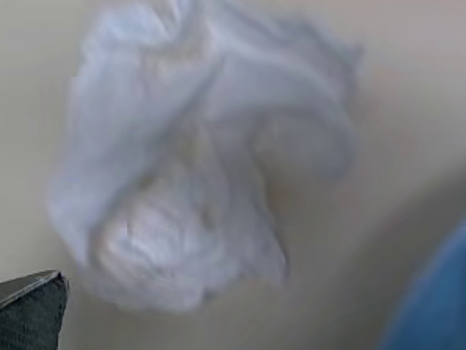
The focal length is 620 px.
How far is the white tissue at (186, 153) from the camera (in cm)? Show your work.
Actual size ~ 6.4 cm
Edge pixels: (103, 297), (267, 16)
Size in the image = sqrt((267 - 103)**2 + (297 - 16)**2) = 325 px
Distance from the camera = focal length * actual size / size in the image = 620 * 6.4 / 325 = 12.2 cm
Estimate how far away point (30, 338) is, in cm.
8.5
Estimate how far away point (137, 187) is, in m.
0.120
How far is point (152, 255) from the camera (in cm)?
12.3
